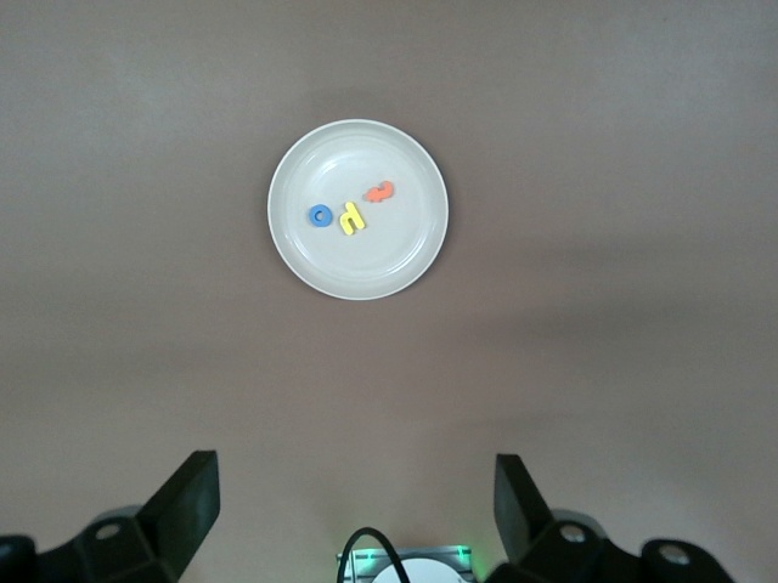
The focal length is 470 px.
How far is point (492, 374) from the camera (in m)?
0.603
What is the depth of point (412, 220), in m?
0.542
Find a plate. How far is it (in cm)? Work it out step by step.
Pixel: (358, 201)
Endpoints: (358, 119), (358, 299)
Apparent size = 299 − 119 = 180 px
Real size ≈ 20.0 cm
Distance = focal length × real size / apparent size = 470 × 20.0 / 180 = 52.2 cm
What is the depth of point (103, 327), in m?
0.582
